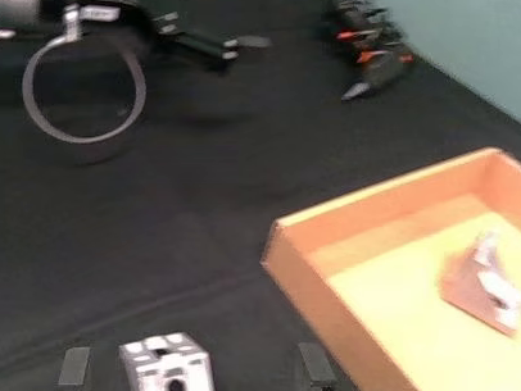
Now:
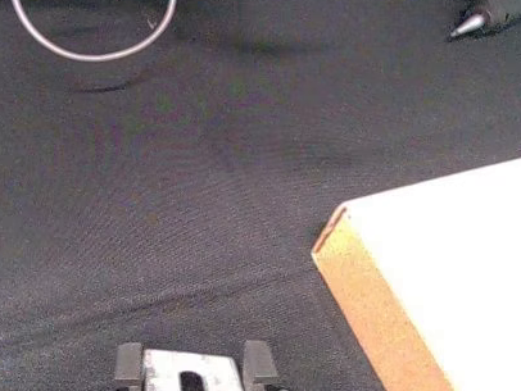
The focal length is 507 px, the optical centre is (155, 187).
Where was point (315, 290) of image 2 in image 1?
[267, 287]
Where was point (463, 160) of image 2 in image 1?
[363, 188]
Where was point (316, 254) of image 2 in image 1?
[264, 262]
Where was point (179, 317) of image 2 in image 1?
[174, 315]
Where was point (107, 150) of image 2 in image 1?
[103, 206]
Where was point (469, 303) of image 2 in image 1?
[375, 283]
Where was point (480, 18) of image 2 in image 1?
[363, 85]
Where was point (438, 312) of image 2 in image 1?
[355, 291]
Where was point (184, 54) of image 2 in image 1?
[149, 131]
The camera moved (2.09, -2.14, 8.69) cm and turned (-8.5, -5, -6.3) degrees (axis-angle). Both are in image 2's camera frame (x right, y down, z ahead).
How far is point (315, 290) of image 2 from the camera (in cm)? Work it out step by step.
Same point in image 1: (267, 287)
Lens distortion: small
Corrected for the turn = (267, 287) rotated by (8.5, 5, 6.3) degrees = (304, 226)
Disparity in y = 226 − 290 = -64 px
Pixels from centre = 226 − 187 = 39 px
Depth = (focal length × move down − pixels from centre × move ahead) ÷ disparity = (507 × (-2.14) − 39 × 8.69) ÷ (-64) = (-1084.98 − 338.91) ÷ (-64) = -1423.89 ÷ (-64) = 22.2 cm
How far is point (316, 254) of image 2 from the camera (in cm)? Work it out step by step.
Same point in image 1: (264, 262)
Lens distortion: small
Corrected for the turn = (264, 262) rotated by (8.5, 5, 6.3) degrees = (305, 201)
Disparity in y = 201 − 254 = -53 px
Pixels from centre = 201 − 187 = 14 px
Depth = (focal length × move down − pixels from centre × move ahead) ÷ disparity = (507 × (-2.14) − 14 × 8.69) ÷ (-53) = (-1084.98 − 121.66) ÷ (-53) = -1206.64 ÷ (-53) = 22.8 cm
